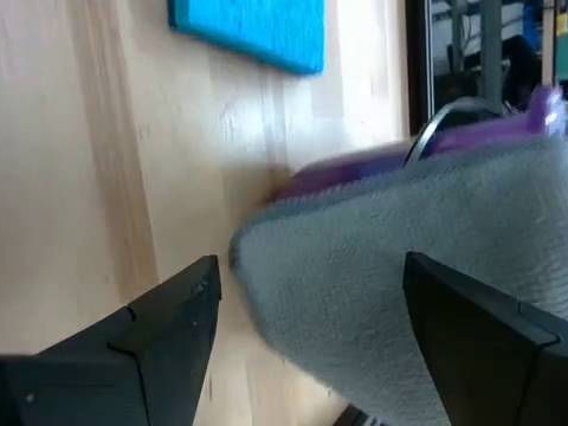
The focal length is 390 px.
Is the grey cloth at (496, 208)'s pixel x-coordinate less than half the image width? no
Does a rightward nudge carry the grey cloth at (496, 208) toward the centre or away from the centre of the image? away from the centre
